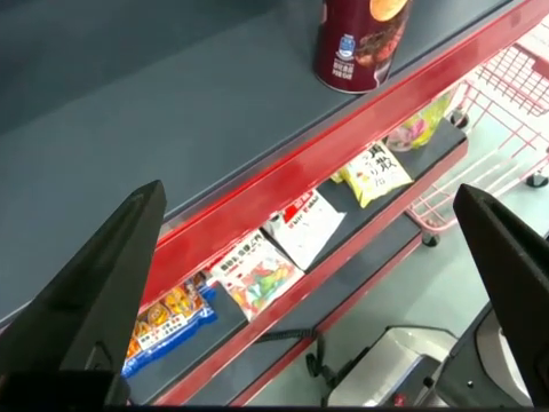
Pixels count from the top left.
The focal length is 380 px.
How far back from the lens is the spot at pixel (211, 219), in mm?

Approximately 255 mm.

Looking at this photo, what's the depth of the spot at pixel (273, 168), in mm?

Approximately 270 mm.

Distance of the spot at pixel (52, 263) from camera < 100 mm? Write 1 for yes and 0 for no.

0

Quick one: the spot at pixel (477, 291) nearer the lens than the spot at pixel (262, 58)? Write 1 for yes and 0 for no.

0

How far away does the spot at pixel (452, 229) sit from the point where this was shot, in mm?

Approximately 1286 mm.

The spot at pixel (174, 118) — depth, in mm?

Approximately 291 mm.

